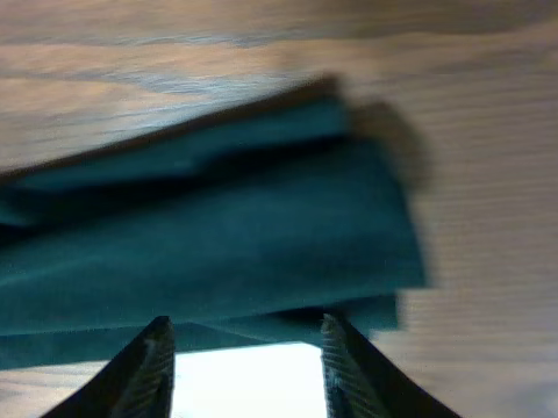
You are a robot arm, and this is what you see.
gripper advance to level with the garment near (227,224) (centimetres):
8.0
